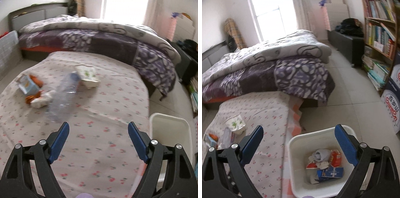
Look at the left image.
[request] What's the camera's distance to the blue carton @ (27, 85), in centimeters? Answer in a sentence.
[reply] Along the camera's viewing axis, the blue carton @ (27, 85) is 26.5 cm out.
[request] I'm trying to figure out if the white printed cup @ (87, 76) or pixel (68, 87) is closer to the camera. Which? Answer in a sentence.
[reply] Of the white printed cup @ (87, 76) and pixel (68, 87), nearest the camera position is pixel (68, 87).
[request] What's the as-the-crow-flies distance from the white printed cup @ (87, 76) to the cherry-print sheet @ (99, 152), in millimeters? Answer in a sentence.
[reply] The direct distance between the white printed cup @ (87, 76) and the cherry-print sheet @ (99, 152) works out to 227 mm.
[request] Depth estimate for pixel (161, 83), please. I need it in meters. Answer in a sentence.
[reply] The depth of pixel (161, 83) is 0.433 m.
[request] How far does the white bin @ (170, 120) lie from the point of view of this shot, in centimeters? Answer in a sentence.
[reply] The camera is separated from the white bin @ (170, 120) by 27.2 cm.
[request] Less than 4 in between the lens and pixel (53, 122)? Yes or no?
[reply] No.
